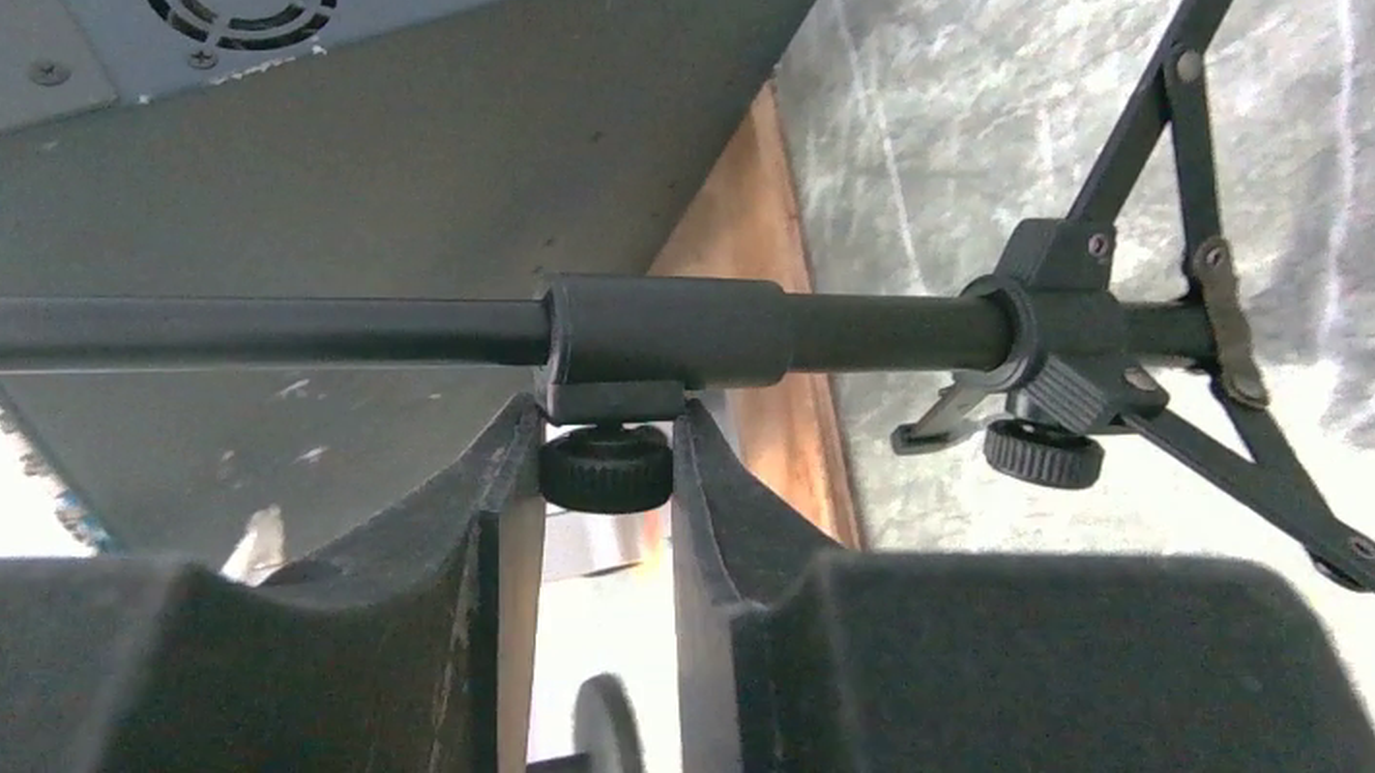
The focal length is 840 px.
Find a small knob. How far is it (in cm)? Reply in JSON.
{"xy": [602, 468], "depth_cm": 12.9}
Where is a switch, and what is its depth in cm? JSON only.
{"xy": [389, 78], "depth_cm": 19.5}
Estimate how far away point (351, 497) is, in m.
0.462
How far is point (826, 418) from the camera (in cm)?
32.7
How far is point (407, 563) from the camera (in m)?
0.076
